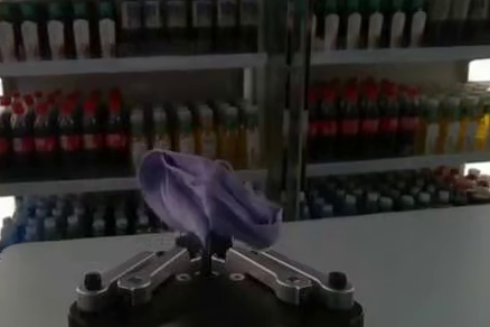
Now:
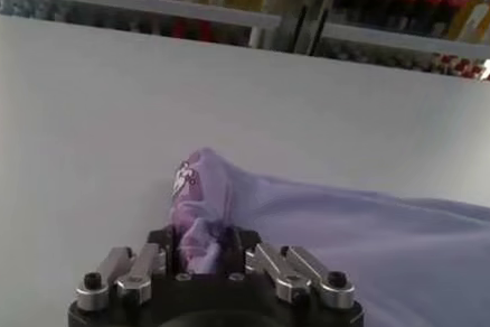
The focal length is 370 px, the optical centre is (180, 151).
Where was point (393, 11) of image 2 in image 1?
[361, 145]
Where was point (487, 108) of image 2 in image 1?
[457, 240]
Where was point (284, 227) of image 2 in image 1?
out of view
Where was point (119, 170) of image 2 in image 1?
out of view
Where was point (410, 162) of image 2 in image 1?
[399, 321]
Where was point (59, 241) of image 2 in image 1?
out of view
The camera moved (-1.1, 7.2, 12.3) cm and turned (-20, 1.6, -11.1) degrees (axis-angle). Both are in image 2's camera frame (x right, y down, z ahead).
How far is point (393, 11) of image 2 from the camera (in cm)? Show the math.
Match in image 1: (361, 145)
Lens distortion: small
With the camera's turn undone = (361, 145) rotated by (20, -1.6, 11.1) degrees = (368, 48)
Disparity in y = 48 - 11 = 37 px
Pixels from centre = 48 - 151 = -103 px
Depth = (focal length * move down - pixels from centre * move ahead) / disparity = (370 * 7.2 - (-103) * 12.3) / 37 = (2664 - (-1266.9)) / 37 = 3930.9 / 37 = 106.2 cm
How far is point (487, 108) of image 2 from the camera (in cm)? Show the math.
Match in image 1: (457, 240)
Lens distortion: small
With the camera's turn undone = (457, 240) rotated by (20, -1.6, 11.1) degrees = (421, 157)
Disparity in x = 421 - 487 = -66 px
Pixels from centre = 421 - 180 = 241 px
Depth = (focal length * move right - pixels from centre * move ahead) / disparity = (370 * (-1.1) - 241 * 12.3) / (-66) = (-407 - 2964.3) / (-66) = -3371.3 / (-66) = 51.1 cm
